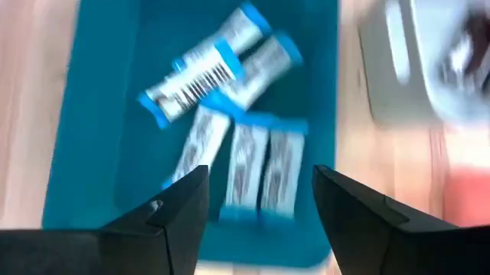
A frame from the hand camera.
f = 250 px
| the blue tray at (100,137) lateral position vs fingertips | left by 13 cm |
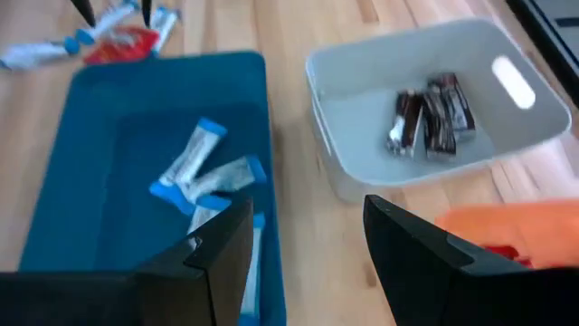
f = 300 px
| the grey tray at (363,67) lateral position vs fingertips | right by 7 cm |
